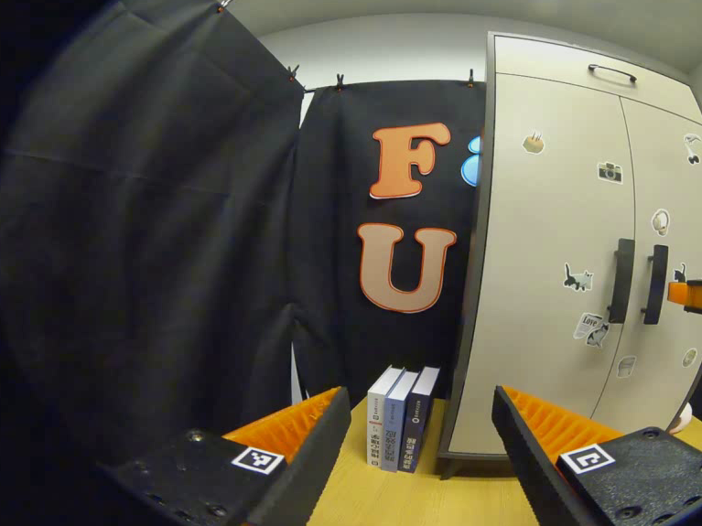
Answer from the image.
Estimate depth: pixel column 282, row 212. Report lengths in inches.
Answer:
42.4 in
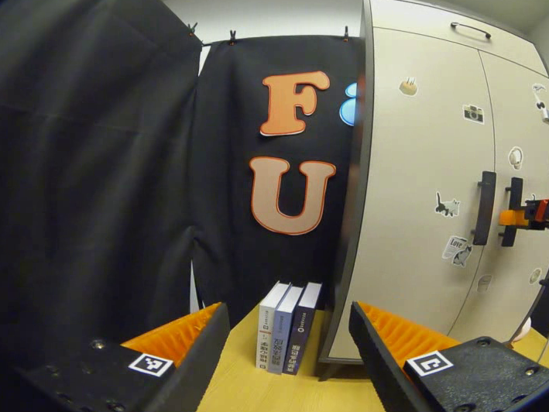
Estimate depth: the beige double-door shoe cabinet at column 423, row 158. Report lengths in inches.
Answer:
14.3 in
